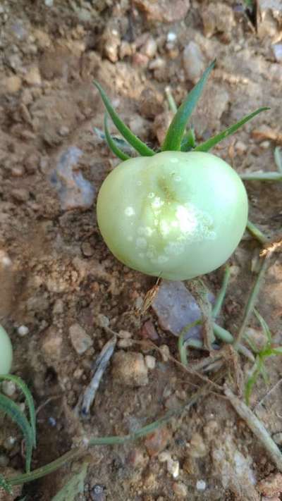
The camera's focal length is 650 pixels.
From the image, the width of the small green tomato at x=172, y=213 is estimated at 0.051 metres.
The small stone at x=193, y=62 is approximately 0.009 metres in width.
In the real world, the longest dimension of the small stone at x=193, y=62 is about 0.018 metres.
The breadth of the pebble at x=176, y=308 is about 0.017 metres.
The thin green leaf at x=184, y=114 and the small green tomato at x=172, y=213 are 0.034 metres apart.
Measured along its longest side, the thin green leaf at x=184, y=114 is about 0.034 metres.
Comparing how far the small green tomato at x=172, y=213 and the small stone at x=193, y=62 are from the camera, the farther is the small stone.
